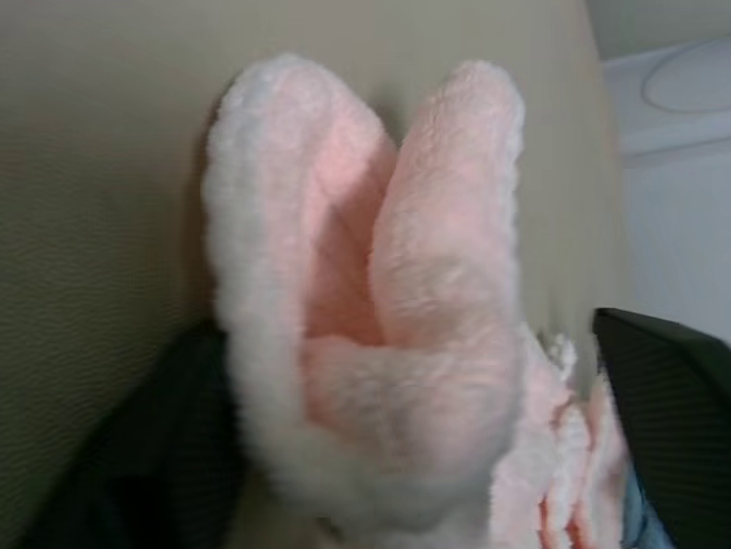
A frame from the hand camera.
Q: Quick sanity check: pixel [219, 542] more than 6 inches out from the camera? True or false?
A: False
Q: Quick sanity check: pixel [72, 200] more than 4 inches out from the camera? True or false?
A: False
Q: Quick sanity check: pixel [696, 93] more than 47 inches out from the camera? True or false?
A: False
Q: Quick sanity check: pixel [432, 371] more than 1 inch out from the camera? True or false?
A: True
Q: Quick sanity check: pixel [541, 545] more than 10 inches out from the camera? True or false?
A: False
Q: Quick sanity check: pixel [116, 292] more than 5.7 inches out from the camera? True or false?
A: False
